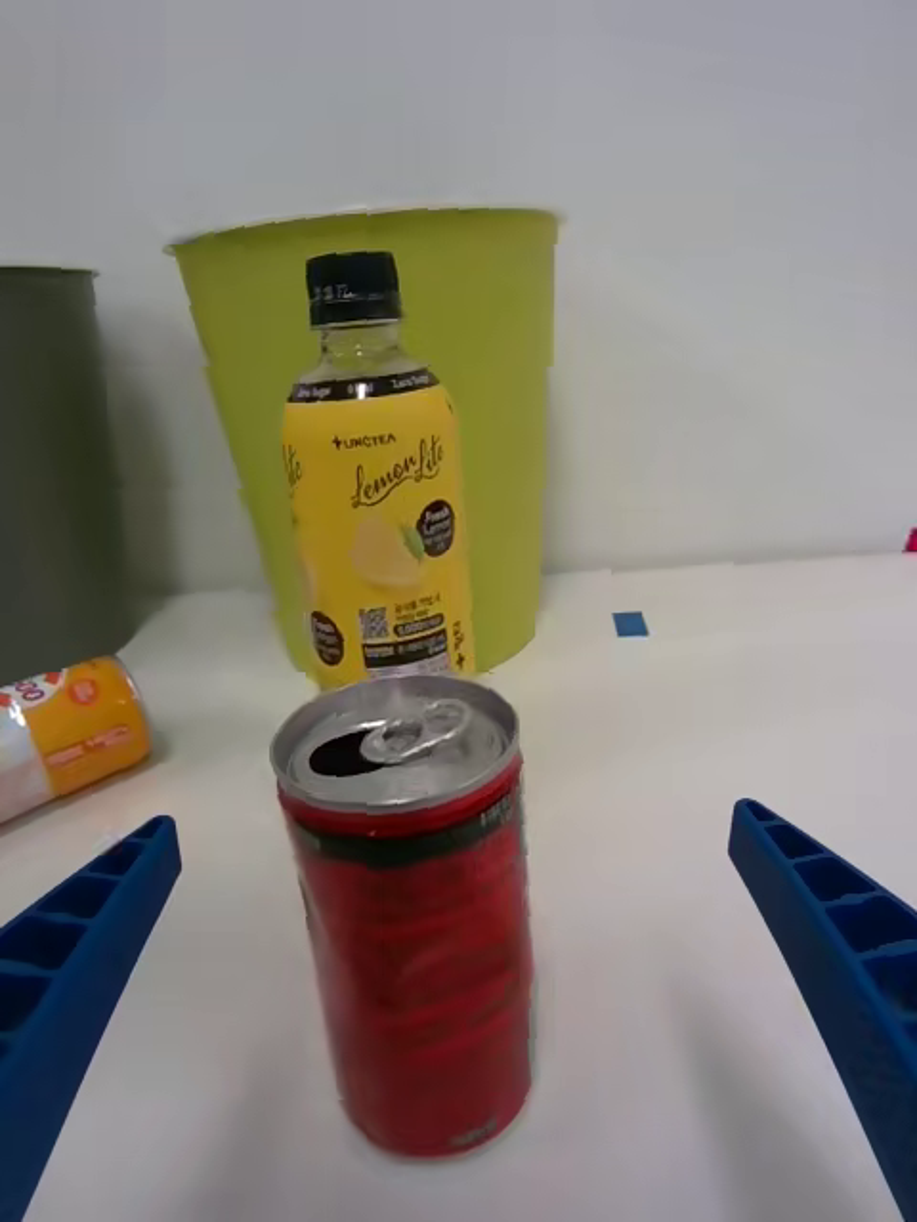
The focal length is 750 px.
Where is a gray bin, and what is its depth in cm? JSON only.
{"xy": [48, 480], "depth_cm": 41.7}
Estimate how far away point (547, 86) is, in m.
0.442
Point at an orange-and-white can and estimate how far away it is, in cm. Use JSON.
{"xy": [60, 736], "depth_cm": 31.0}
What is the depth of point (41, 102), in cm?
45.5
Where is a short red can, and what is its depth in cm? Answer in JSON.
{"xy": [407, 917], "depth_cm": 14.4}
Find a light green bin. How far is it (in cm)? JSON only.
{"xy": [480, 403], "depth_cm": 35.8}
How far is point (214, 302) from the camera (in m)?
0.342
